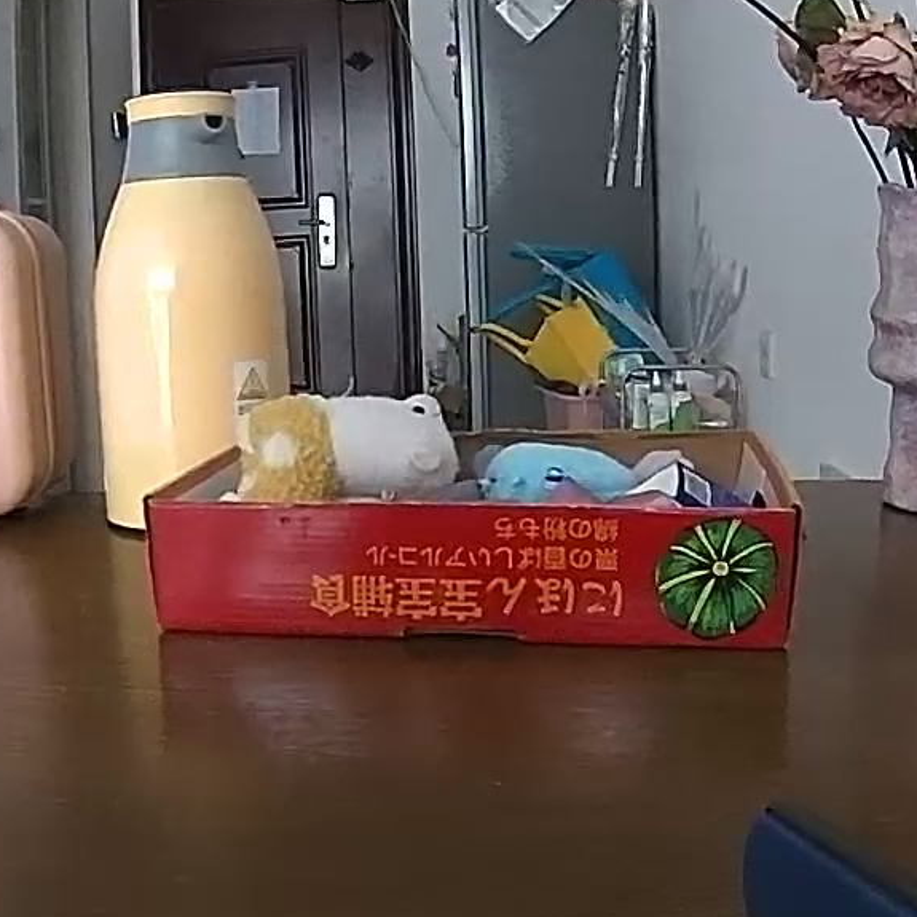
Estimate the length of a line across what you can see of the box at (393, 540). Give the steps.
Physical size ≈ 32.5 cm
Opposite edges: (149, 540), (798, 540)
Apparent size = 798 - 149 = 649 px
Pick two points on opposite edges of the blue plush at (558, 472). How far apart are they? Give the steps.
Physical size ≈ 8.8 cm
Opposite edges: (482, 472), (633, 472)
Apparent size = 633 - 482 = 151 px
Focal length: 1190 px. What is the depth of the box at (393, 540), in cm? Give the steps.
Distance from the camera = focal length × physical size / apparent size = 1190 × 32.5 / 649 = 59.6 cm
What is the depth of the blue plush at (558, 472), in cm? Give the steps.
Distance from the camera = focal length × physical size / apparent size = 1190 × 8.8 / 151 = 69.4 cm
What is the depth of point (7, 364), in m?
0.84
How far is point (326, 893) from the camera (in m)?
0.36
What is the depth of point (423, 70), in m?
4.85
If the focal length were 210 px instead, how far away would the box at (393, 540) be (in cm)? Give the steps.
Distance from the camera = focal length × physical size / apparent size = 210 × 32.5 / 649 = 10.5 cm
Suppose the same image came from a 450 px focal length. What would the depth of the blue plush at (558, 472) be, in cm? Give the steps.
Distance from the camera = focal length × physical size / apparent size = 450 × 8.8 / 151 = 26.2 cm
